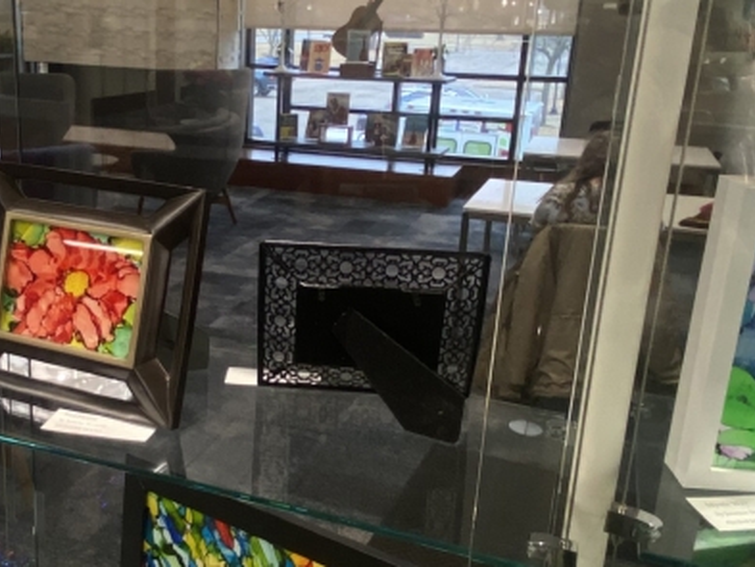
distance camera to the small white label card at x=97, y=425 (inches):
42.2
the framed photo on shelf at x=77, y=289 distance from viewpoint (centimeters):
107.1
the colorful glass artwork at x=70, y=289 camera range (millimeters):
1075
